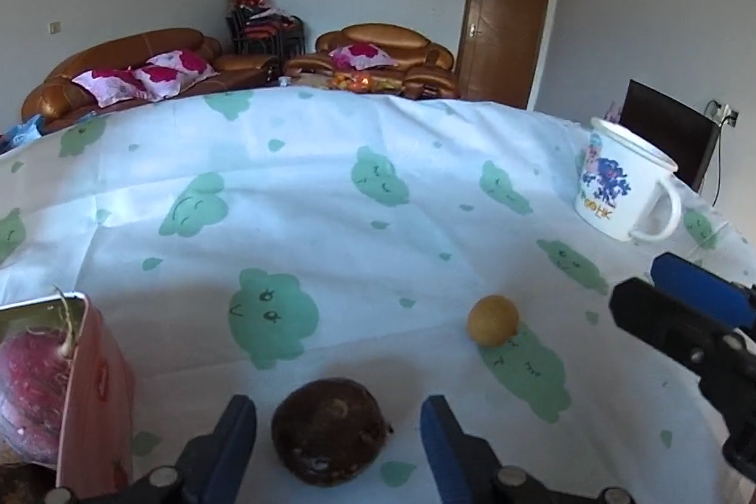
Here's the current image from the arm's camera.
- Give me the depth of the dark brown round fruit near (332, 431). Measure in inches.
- ~4.7in
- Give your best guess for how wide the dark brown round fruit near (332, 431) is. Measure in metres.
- ~0.038m
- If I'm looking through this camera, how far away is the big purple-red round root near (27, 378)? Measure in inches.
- ~3.6in
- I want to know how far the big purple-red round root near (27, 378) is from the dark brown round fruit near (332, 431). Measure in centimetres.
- ~10.6cm
